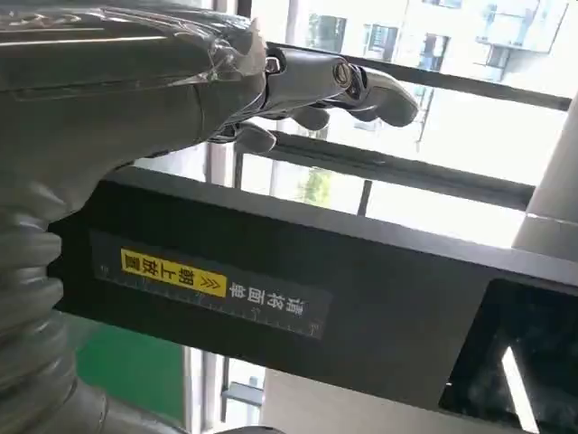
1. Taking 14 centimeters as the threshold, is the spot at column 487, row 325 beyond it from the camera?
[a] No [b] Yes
b
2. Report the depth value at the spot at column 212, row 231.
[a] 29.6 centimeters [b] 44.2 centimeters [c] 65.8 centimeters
a
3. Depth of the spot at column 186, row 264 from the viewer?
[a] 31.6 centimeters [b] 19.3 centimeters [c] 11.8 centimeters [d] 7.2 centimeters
a
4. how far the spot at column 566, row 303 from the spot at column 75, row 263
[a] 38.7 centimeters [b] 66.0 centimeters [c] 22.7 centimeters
a
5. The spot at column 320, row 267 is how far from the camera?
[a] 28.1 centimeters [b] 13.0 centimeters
a
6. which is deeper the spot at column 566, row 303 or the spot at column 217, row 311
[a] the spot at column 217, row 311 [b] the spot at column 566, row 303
a
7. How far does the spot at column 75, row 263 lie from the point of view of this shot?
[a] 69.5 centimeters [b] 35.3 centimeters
b
